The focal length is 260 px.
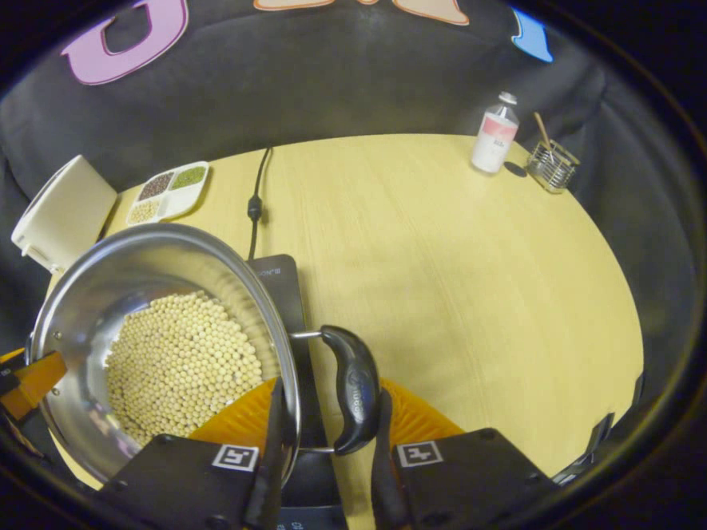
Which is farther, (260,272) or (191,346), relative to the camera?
(260,272)

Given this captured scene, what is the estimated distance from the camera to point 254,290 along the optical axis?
0.13 metres

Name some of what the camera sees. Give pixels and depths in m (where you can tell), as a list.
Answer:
- small bottle (494, 134): 0.332 m
- wire holder (551, 166)

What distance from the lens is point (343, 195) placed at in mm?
366

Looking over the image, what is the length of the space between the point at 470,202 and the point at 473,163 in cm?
11.8

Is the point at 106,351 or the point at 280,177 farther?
the point at 280,177

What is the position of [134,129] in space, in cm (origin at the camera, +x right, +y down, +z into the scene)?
(-36.5, -28.0, 26.2)

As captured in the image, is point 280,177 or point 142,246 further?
point 280,177

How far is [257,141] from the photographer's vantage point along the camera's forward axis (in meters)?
0.42

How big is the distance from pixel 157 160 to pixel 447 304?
552 millimetres

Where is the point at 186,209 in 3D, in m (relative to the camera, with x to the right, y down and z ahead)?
(-0.249, -0.099, 0.324)

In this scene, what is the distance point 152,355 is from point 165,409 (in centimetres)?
5.7

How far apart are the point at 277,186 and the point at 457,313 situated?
0.33 m

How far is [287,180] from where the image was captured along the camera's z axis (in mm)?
384

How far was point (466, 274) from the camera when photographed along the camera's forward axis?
29.8cm

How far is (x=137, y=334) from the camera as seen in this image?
167 mm

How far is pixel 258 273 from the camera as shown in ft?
0.72

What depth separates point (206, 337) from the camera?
17.7 centimetres
